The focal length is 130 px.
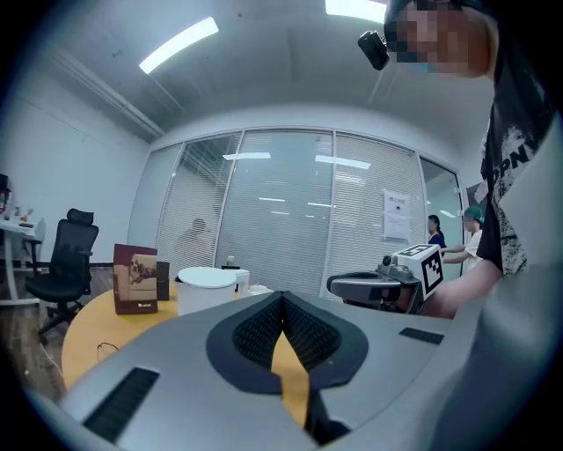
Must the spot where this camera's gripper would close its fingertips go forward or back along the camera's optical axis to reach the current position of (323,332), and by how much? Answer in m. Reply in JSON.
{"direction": "back", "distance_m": 0.054}

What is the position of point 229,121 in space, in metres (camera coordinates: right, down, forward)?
(-0.727, -1.483, 1.522)

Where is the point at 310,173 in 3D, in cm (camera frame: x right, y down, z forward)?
(29.4, -52.9, 125.8)

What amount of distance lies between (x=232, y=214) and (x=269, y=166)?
64.3 cm

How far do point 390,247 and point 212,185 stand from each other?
2000mm

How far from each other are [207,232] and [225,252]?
32.0 cm

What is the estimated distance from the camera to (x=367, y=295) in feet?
0.533

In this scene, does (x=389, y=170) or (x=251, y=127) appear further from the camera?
(x=251, y=127)

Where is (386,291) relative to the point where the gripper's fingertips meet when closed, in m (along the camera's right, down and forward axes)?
(0.148, 0.042, 0.044)

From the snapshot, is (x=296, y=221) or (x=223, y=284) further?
(x=296, y=221)

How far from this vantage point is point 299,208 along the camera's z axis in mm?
1230

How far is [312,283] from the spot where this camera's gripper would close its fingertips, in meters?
1.142

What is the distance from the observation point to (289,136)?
1354 mm

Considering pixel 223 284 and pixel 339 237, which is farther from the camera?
pixel 339 237

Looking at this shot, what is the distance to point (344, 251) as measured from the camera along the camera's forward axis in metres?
1.112

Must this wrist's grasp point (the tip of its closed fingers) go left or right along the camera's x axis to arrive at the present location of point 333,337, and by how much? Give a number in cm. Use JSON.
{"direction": "right", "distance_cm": 1.7}

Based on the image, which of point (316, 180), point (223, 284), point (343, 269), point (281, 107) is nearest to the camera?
point (223, 284)

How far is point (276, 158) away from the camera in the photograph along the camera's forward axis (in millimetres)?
1338

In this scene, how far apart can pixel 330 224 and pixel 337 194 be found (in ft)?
0.995

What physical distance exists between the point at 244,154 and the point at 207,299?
1562 millimetres

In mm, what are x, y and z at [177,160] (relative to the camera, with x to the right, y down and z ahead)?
(-1574, -1008, 1600)

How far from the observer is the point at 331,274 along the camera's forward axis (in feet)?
3.612

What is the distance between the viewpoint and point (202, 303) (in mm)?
223

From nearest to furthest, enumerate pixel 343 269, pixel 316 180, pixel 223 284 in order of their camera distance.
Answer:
pixel 223 284 → pixel 343 269 → pixel 316 180

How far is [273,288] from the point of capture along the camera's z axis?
3.829 ft

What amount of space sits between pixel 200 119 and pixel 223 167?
51.18 inches

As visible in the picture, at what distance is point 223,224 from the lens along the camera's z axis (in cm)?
132.8
